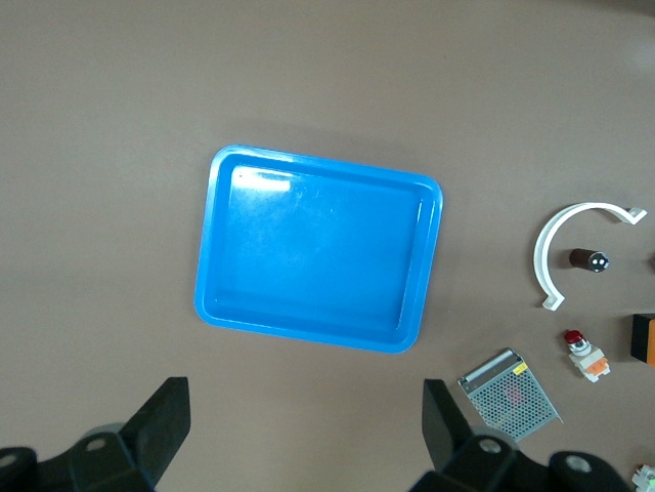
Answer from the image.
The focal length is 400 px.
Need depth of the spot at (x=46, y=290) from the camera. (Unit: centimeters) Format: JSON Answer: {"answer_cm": 60.1}
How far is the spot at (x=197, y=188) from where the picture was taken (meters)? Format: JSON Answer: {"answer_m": 0.588}
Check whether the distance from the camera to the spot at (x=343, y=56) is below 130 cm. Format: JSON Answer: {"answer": true}
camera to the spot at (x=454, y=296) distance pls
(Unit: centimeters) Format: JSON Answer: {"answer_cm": 61.1}
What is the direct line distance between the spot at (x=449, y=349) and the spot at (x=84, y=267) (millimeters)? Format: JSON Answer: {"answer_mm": 576}
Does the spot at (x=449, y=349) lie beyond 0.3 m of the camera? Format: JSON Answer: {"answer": true}
